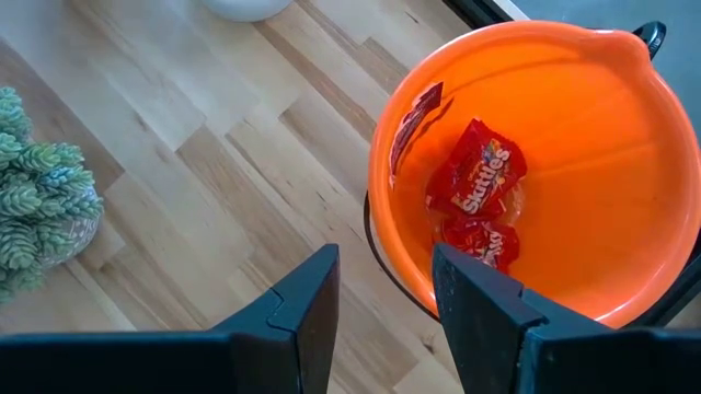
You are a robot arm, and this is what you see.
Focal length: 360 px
Prompt: Give the sideways direction in the photo in which the orange bucket at (559, 82) must be moved to align with the gripper.
1: right 2: left
Response: 2

Prompt: Which way should someone move the smaller red packet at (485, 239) so it appears centred left-to-right in the photo, with the camera unchanged?
1: right 2: left
Response: 2

Prompt: Which way in the image, up or down, should the robot move the orange bucket at (559, 82) to put it at the smaller red packet?
1: up 2: down
Response: 2

Prompt: Does moving the gripper forward 3 inches result in the fingertips passing the smaller red packet?
1: Yes 2: No
Response: 2

